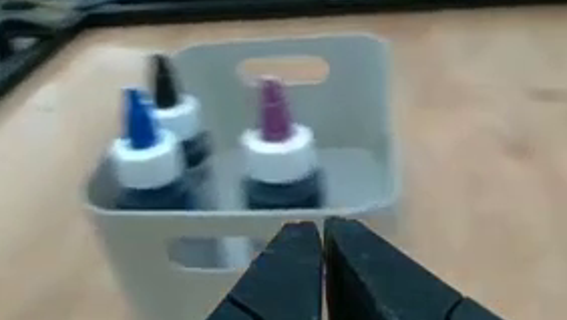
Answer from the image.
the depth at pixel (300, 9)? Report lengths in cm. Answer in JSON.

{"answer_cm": 71.9}

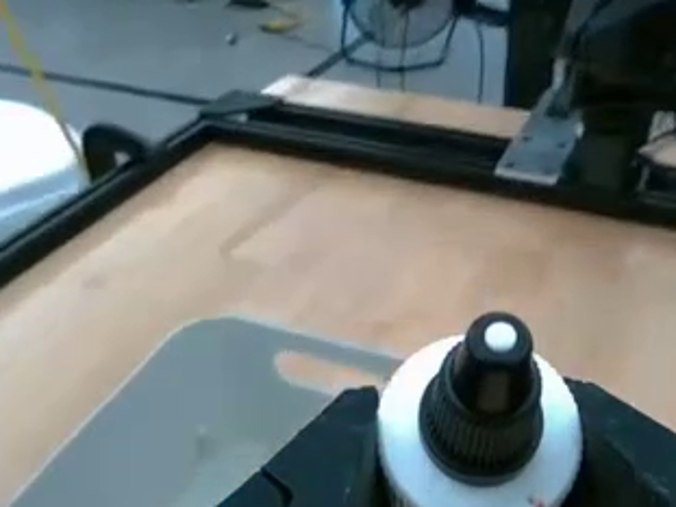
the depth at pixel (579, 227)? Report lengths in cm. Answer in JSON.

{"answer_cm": 53.7}

